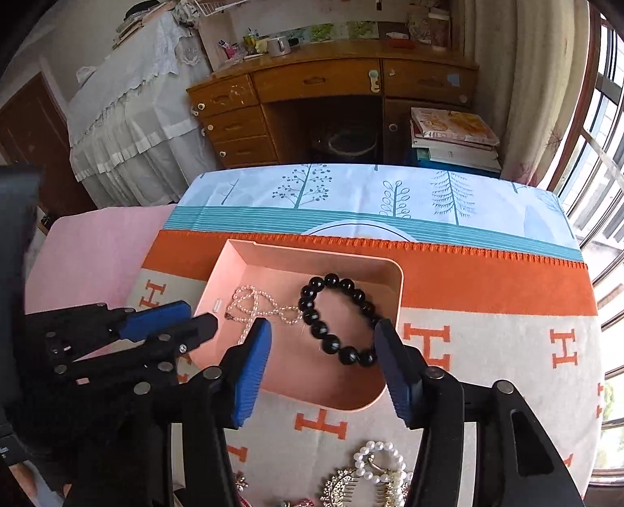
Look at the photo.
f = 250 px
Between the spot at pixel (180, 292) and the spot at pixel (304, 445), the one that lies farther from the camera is the spot at pixel (180, 292).
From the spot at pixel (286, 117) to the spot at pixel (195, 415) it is 124.2 cm.
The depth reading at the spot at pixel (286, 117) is 107.1 cm.
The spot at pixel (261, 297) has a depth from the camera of 27.5 cm.
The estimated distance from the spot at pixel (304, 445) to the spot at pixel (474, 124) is 86.1 cm.
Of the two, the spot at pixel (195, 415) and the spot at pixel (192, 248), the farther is the spot at pixel (192, 248).
